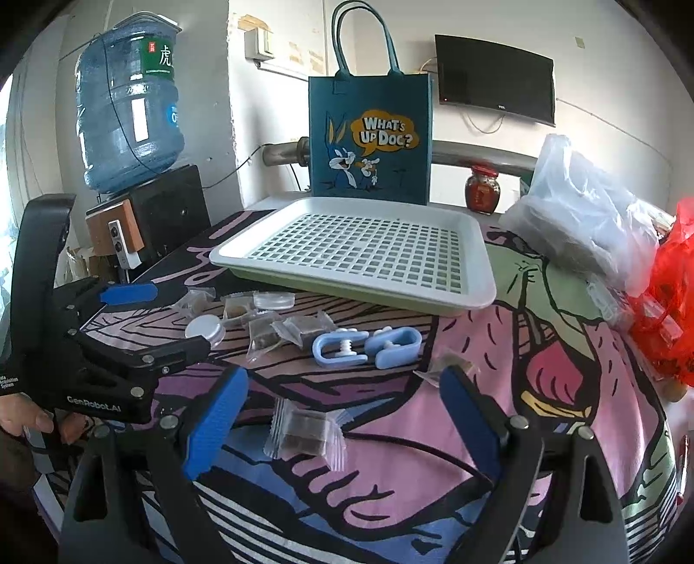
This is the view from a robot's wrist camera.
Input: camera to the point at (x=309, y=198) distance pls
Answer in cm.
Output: 46.4
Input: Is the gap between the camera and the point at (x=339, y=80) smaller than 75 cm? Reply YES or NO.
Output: YES
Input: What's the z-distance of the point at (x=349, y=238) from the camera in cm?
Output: 36.6
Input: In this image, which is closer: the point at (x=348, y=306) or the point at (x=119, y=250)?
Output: point at (x=348, y=306)
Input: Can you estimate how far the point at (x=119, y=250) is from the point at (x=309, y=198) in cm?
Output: 40.3
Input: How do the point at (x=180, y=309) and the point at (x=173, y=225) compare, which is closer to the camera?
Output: point at (x=180, y=309)
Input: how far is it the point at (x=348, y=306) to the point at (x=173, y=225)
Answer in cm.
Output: 45.3
